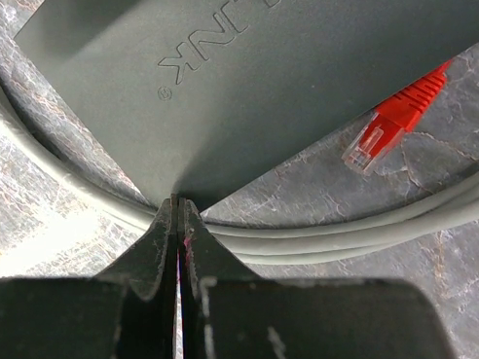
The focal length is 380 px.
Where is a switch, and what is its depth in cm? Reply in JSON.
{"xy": [264, 49], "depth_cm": 12.3}
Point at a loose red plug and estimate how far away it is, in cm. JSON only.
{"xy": [386, 132], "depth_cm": 14.0}
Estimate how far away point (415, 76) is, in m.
0.12
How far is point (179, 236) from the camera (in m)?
0.11
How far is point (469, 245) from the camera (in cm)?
15.7
